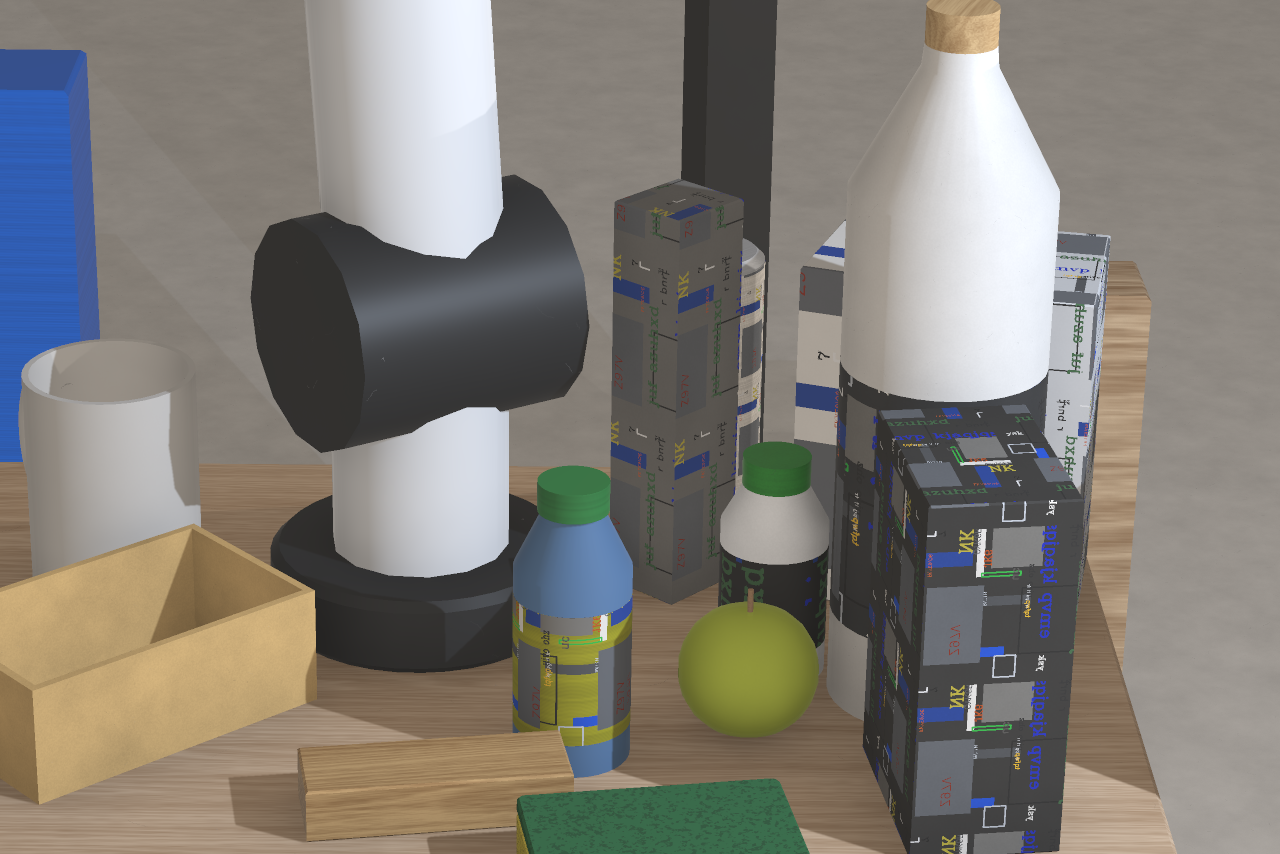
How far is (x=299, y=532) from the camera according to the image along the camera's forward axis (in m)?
1.617

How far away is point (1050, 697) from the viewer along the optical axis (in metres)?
1.405

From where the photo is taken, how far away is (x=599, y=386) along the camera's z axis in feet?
12.908

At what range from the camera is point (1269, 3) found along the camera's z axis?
533.6cm

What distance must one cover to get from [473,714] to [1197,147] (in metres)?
3.323

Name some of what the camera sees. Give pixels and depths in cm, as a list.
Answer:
- box [971, 629]: 138.7 cm
- block [426, 783]: 143.0 cm

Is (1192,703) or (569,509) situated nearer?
(569,509)

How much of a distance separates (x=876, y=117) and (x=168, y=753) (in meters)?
3.402

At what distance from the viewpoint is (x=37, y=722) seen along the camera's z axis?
1.442 meters

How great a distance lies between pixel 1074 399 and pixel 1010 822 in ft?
0.736

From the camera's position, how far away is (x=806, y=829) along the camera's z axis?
1.448 metres

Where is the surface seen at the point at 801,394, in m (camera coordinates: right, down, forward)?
(0.073, -0.015, 1.605)

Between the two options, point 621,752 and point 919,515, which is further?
point 621,752

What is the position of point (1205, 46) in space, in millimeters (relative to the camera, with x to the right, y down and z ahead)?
(817, -550, 5132)

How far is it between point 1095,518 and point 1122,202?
144.6 centimetres

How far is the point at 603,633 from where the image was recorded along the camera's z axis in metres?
1.461

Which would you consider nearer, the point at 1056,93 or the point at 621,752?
the point at 621,752

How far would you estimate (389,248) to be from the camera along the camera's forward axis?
151.7cm
